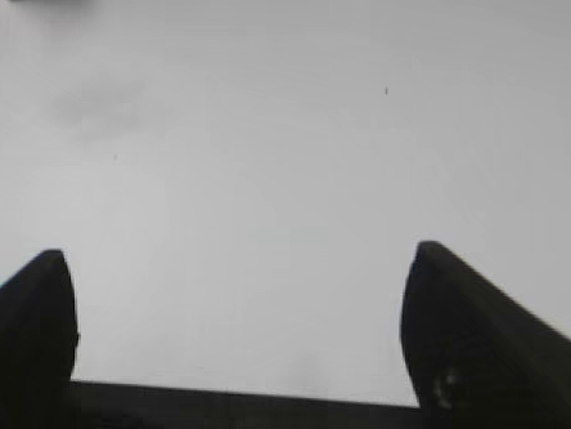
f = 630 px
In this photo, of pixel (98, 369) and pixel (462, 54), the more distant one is pixel (462, 54).
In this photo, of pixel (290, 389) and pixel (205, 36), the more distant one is pixel (205, 36).
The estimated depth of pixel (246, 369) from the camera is 29cm.
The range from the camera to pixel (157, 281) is 30cm.
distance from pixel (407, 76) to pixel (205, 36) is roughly 11cm
